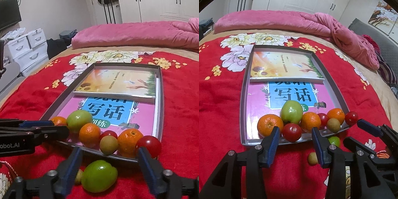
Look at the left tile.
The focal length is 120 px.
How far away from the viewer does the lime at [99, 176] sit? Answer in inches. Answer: Roughly 5.0 in from the viewpoint.
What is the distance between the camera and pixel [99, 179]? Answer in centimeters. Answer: It's about 12.5 cm away.
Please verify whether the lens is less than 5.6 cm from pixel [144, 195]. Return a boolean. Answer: false
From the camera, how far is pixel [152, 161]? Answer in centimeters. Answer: Somewhere near 7.8 cm.
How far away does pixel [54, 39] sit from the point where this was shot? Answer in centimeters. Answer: Maybe 199.6 cm.
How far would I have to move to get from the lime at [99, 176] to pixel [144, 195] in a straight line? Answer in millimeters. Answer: Approximately 66 mm.
